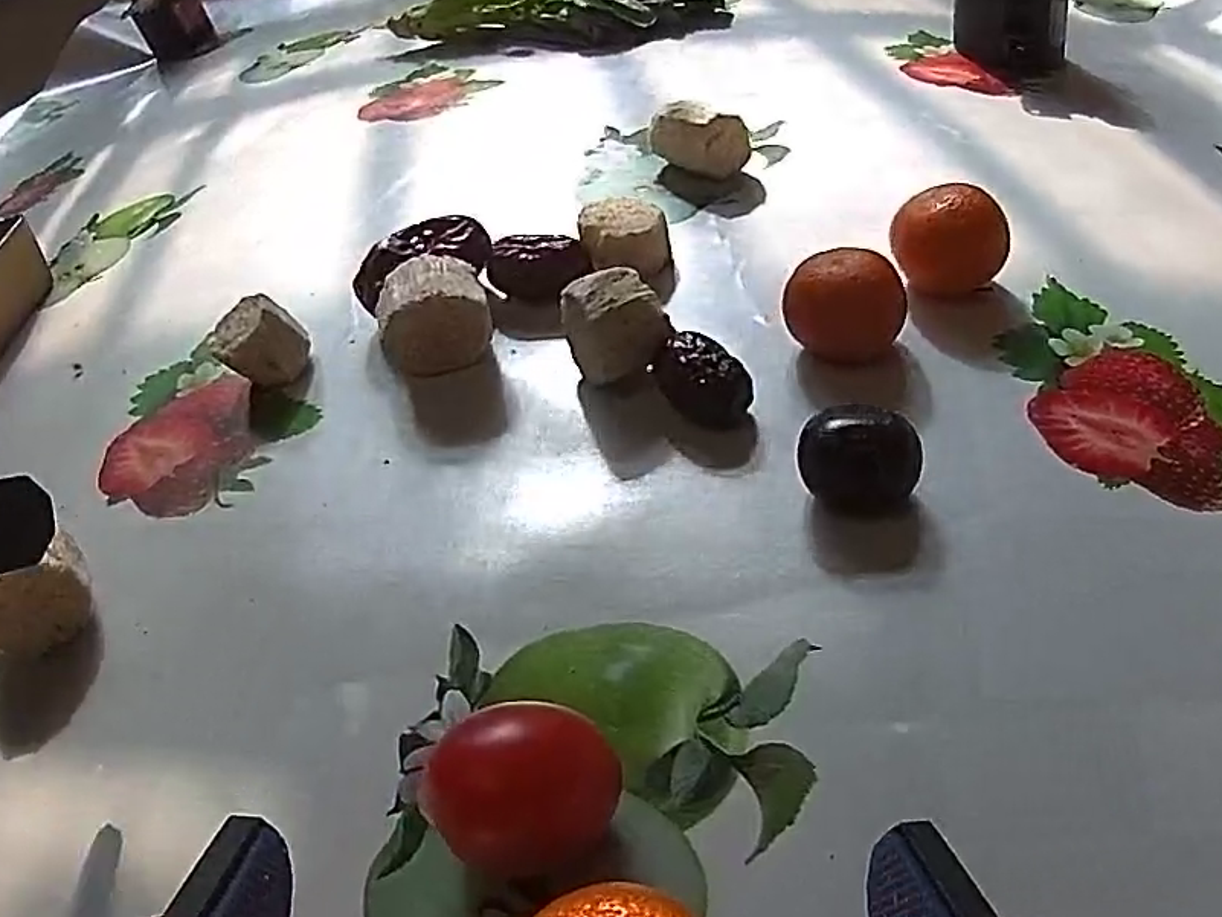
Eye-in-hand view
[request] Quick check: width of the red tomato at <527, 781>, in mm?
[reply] Something like 31 mm.
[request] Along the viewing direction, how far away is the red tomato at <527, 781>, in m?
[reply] Estimated at 0.143 m.
